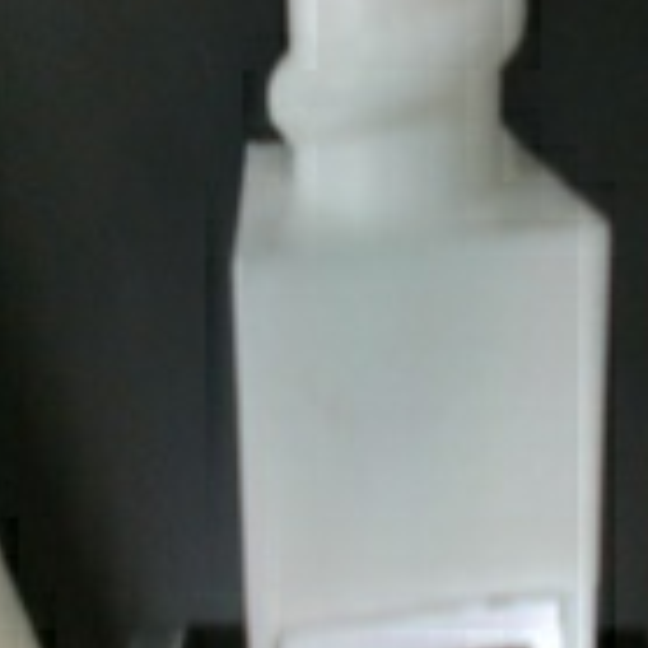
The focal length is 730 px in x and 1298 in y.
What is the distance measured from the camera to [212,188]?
136 millimetres

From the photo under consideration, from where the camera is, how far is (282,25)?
131 mm

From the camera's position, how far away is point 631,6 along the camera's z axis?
0.441 ft

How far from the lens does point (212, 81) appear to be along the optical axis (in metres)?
0.133

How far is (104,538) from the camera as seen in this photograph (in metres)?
0.145

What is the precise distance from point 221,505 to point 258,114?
0.143ft

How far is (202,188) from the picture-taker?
0.445 ft

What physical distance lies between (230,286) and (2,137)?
4.2 centimetres

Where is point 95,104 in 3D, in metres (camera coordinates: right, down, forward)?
(-0.040, -0.022, 0.133)

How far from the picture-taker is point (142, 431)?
0.142m

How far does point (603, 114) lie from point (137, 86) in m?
0.086

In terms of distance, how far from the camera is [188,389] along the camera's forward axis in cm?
14.1

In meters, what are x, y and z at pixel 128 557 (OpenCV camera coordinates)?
(-0.038, 0.025, 0.146)

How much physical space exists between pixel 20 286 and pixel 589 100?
0.107m

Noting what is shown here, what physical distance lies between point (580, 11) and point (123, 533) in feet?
0.339

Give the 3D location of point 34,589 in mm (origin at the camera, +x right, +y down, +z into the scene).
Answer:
(-56, 29, 147)

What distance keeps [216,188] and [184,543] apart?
4.0 centimetres

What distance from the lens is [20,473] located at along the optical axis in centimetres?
14.3
